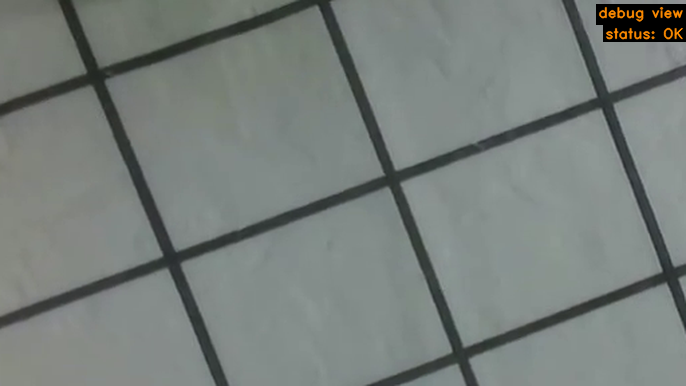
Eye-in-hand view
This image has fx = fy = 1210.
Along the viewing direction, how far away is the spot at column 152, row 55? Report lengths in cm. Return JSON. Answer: {"estimate_cm": 25.6}
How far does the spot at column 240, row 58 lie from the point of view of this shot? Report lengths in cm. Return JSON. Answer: {"estimate_cm": 25.6}
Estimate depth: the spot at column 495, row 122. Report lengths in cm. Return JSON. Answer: {"estimate_cm": 25.5}
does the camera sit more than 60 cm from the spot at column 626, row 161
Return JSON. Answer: {"estimate": false}
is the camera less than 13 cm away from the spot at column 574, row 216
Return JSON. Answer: {"estimate": false}
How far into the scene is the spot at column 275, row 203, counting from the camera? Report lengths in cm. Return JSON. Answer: {"estimate_cm": 25.3}
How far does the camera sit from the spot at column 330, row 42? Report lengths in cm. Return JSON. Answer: {"estimate_cm": 25.7}
